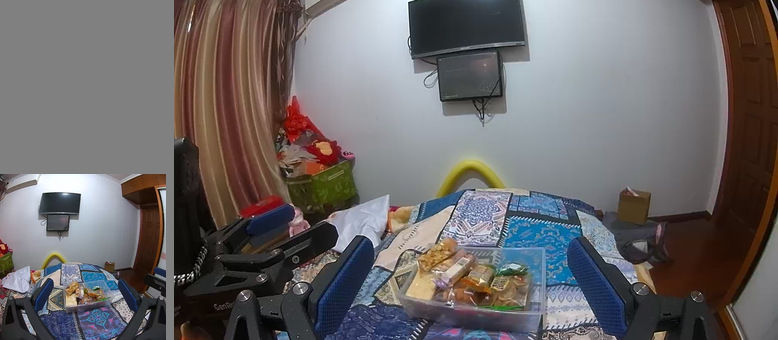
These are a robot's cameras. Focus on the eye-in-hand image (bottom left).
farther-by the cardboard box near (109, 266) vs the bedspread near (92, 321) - 1.21 meters
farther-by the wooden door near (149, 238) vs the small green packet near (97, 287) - 0.96 meters
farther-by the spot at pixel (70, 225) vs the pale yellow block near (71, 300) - 1.00 meters
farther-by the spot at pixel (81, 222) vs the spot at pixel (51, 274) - 0.75 meters
